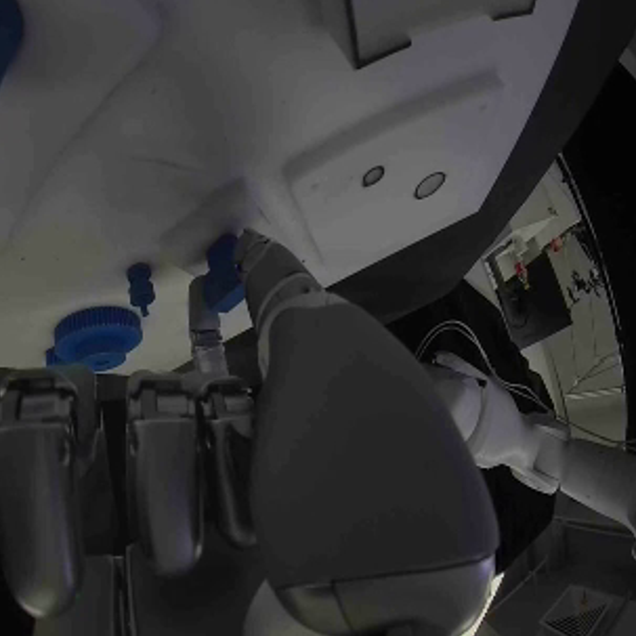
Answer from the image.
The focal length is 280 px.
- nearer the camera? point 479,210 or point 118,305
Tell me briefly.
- Point 118,305 is closest.
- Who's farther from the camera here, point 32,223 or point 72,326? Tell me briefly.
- Point 72,326, I'd say.
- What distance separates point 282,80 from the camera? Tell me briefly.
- Approximately 85 mm.
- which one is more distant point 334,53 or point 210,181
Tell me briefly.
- point 210,181
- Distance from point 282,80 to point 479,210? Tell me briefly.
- About 254 mm apart.
